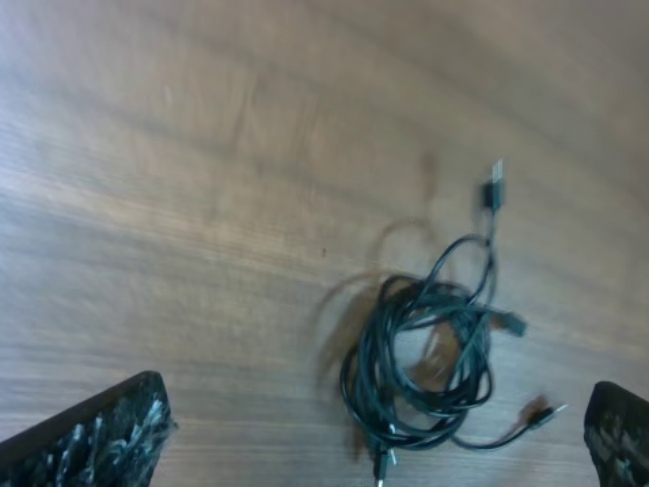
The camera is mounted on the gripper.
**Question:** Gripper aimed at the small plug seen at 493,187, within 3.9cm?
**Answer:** No.

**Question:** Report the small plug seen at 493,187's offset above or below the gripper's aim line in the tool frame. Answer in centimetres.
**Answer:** down by 3.2

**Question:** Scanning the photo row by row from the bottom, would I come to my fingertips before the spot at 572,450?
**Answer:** No.

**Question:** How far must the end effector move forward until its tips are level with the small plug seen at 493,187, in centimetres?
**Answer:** 23.6

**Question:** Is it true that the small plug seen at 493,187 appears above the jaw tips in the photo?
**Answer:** Yes.

